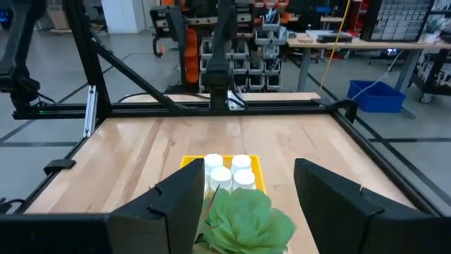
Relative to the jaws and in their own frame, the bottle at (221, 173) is 2.0 centimetres to the left, 15.6 centimetres down and 24.7 centimetres forward.
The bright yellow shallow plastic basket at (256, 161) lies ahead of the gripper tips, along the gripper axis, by 31.5 centimetres.
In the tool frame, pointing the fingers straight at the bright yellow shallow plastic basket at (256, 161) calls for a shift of 4.8 centimetres to the right and 17.0 centimetres down.
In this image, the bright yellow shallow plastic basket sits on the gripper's right.
